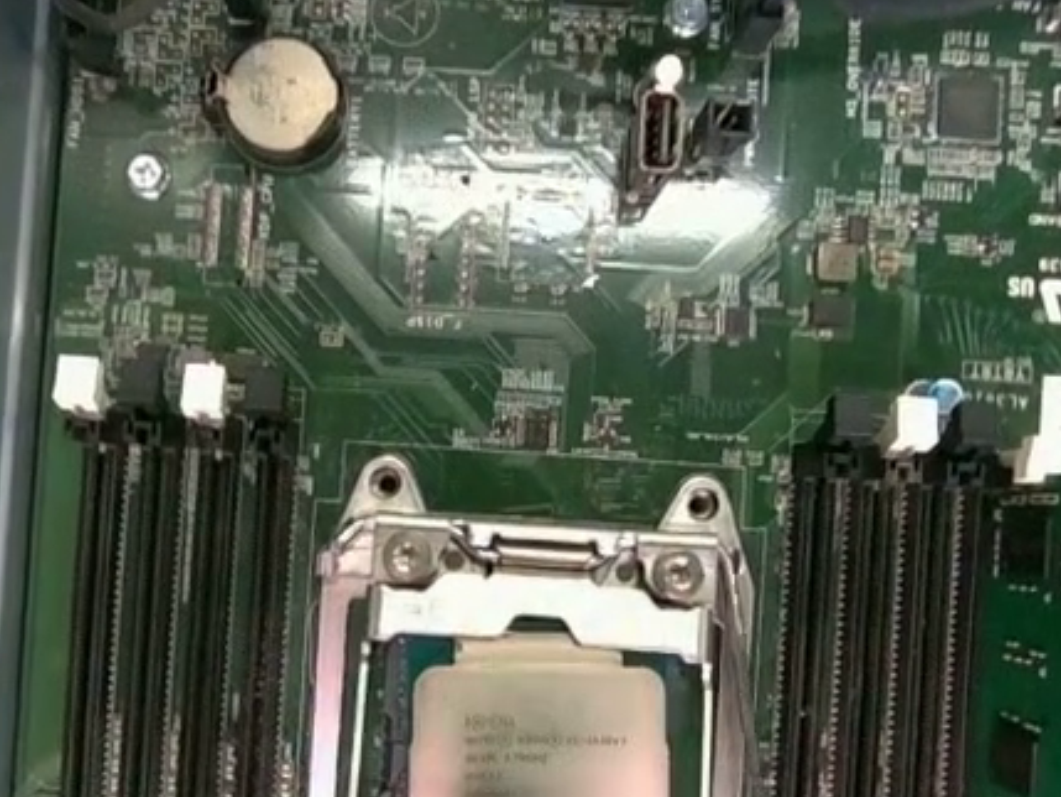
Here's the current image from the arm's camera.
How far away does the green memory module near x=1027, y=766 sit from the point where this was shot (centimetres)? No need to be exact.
The camera is 15 centimetres from the green memory module near x=1027, y=766.
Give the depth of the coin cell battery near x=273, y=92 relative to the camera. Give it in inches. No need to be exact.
Around 7 inches.
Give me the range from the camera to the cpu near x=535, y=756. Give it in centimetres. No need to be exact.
I'd estimate 16 centimetres.
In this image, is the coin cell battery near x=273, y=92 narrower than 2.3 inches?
Yep
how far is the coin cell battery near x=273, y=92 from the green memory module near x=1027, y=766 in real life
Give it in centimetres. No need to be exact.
About 17 centimetres, straight-line.
